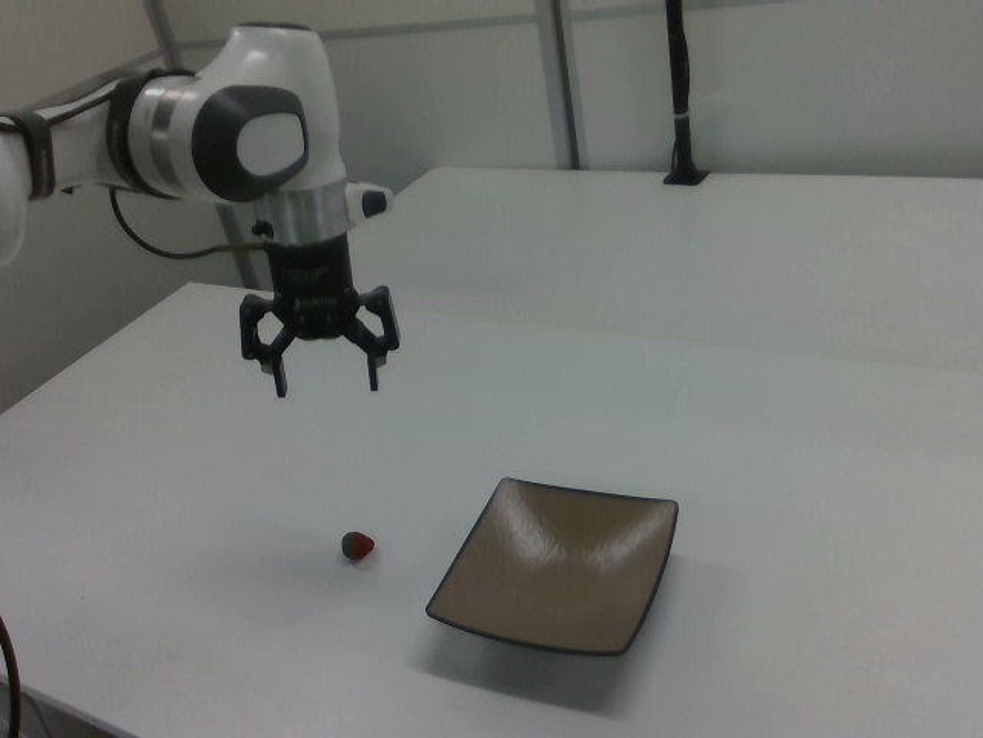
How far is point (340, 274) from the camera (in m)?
0.87
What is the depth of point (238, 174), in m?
0.72
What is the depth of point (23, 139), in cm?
68.8
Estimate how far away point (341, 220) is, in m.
0.84
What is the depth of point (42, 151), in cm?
70.4
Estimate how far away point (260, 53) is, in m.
0.75
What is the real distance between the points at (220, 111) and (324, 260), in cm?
18.0
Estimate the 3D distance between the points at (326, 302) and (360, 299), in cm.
3.2
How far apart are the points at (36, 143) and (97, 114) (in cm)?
6.6
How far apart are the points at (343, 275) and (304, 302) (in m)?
0.05
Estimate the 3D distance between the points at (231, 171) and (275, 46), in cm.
11.8
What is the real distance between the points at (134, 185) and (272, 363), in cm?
21.8
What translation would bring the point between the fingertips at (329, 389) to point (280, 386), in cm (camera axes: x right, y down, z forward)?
-4.6, -0.3, -1.6
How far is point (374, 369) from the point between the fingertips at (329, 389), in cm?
5.5
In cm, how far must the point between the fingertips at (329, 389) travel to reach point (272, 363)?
6.4
